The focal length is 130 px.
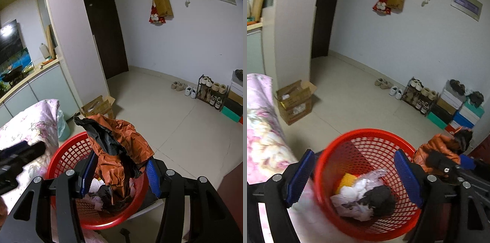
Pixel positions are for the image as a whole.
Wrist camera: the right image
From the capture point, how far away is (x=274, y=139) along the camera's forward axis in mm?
173

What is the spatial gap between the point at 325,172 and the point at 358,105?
1180 mm

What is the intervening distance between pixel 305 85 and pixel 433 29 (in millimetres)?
1551

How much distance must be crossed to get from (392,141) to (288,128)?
95.6 centimetres

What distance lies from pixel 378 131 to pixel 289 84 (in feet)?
3.150

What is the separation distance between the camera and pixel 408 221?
0.171m

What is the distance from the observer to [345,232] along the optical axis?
0.124 meters

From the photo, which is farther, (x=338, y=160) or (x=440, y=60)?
(x=440, y=60)

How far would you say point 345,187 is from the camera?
0.282 m

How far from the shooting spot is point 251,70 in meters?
0.702

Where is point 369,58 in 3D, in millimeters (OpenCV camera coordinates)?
(31, -944, 1854)

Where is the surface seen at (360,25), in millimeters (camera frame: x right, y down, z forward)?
(-82, -1406, 1583)

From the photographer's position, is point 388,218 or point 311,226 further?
point 388,218

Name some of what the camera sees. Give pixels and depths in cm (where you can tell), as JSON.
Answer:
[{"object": "red mesh basket", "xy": [370, 138]}, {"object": "dark wad", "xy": [381, 199], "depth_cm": 22.9}, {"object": "shoe rack", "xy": [420, 97], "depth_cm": 152.5}, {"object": "open cardboard box", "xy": [295, 101], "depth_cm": 87.6}]

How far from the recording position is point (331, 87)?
1441 mm

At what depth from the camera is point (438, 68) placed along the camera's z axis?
1401 millimetres

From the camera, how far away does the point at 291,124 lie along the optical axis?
3.168 feet
